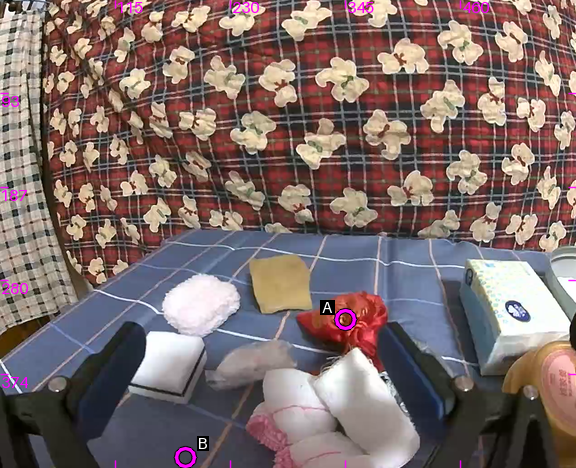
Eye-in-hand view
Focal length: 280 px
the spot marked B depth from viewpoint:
12.9 cm
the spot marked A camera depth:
20.4 cm
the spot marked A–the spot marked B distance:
15.4 cm
